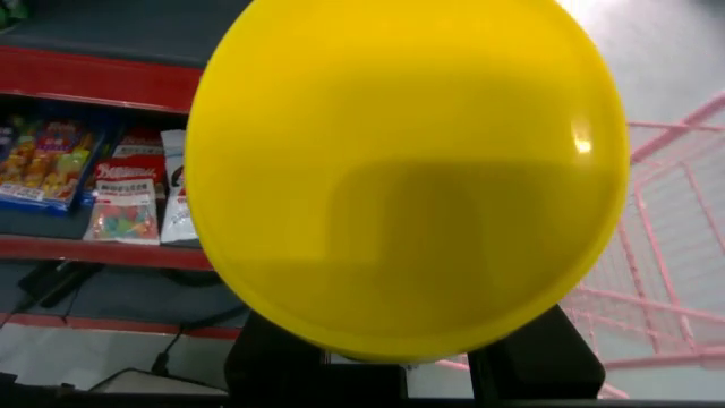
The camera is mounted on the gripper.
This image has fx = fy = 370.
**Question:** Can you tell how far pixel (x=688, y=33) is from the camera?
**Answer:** 1940 mm.

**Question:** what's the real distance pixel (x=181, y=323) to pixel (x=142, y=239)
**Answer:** 412 mm.

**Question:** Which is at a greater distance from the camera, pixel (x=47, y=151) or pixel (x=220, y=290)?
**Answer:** Pixel (x=220, y=290).

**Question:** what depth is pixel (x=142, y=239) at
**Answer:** 674 mm.

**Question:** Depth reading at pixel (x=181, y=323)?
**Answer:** 987 mm.

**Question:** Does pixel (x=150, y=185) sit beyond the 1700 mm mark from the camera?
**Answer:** No.

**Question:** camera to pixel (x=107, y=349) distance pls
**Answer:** 1015 mm.

